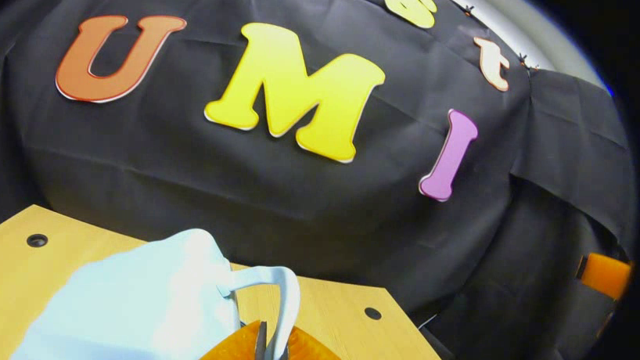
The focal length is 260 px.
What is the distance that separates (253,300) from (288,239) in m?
0.178

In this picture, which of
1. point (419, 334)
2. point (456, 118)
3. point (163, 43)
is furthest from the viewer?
point (456, 118)

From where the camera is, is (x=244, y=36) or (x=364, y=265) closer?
(x=244, y=36)

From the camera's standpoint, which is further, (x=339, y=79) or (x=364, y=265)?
(x=364, y=265)

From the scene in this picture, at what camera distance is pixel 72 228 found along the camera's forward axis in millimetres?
352

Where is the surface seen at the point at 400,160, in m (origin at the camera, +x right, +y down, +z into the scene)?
(0.197, -0.060, 0.588)

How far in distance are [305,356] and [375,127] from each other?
0.533 meters

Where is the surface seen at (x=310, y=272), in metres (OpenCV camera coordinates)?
(-0.020, 0.266, 0.596)

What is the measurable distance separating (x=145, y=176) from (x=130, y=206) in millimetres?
89

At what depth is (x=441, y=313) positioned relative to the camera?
0.671 m

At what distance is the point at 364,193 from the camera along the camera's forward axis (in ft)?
1.897

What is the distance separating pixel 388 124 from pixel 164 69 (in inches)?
19.85

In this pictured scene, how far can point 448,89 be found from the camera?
0.605m

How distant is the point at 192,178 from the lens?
0.462 meters

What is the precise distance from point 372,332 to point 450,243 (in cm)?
41.7

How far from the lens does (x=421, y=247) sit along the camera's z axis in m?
0.677

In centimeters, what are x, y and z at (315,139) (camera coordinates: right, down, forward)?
(-0.7, -9.5, 51.3)

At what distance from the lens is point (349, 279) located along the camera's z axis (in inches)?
25.11

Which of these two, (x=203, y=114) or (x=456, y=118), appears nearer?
(x=203, y=114)

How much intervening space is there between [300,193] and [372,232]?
226 millimetres

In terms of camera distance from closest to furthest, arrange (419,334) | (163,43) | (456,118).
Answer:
(163,43), (419,334), (456,118)

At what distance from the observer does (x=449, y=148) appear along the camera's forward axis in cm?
62.8

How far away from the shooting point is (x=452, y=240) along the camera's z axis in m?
0.701
